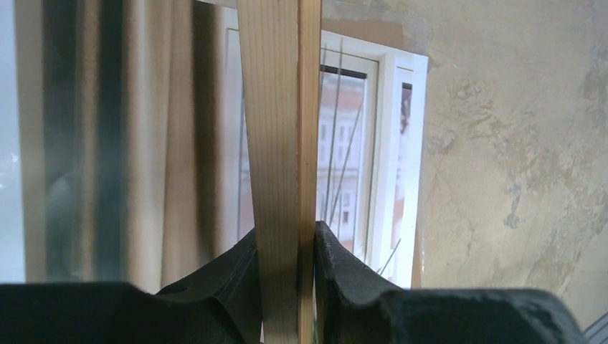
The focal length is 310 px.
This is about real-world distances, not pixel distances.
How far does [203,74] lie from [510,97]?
0.338 m

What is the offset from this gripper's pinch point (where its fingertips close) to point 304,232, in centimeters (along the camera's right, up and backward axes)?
(0.6, 0.4, 3.8)

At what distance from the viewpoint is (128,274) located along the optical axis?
0.186 meters

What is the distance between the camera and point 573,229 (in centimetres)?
45.7

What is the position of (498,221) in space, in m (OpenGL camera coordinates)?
(0.227, -0.056, -0.366)

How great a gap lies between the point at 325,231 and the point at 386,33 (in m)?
0.202

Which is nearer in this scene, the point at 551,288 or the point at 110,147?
the point at 110,147

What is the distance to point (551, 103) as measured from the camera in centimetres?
39.1

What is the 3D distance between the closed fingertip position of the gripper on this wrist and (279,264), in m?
0.044

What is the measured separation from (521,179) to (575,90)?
0.161 metres

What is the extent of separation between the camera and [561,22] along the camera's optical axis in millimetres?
383

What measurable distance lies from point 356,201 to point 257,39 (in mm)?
197

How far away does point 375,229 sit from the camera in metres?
0.270

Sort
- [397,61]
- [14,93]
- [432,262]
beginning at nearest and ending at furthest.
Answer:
1. [14,93]
2. [397,61]
3. [432,262]

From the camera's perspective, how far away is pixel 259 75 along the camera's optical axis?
0.080 meters

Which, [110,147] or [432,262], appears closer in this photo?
[110,147]

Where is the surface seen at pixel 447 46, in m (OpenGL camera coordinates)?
(0.134, 0.124, -0.295)

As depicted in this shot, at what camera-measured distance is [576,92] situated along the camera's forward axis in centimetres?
41.8

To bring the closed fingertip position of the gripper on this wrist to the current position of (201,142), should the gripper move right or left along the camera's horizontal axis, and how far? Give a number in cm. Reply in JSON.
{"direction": "left", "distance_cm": 6.1}

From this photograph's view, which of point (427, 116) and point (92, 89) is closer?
point (92, 89)

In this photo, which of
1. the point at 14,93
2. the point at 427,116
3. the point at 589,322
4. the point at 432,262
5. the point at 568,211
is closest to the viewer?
the point at 14,93

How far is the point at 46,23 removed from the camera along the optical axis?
0.157 metres

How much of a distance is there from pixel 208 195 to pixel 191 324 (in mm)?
164

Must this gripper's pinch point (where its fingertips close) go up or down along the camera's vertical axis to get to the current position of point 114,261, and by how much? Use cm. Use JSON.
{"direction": "down", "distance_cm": 2.7}

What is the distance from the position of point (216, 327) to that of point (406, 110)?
0.833ft

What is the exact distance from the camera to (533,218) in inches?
15.82

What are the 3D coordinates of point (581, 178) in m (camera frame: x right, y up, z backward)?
(0.403, -0.005, -0.450)
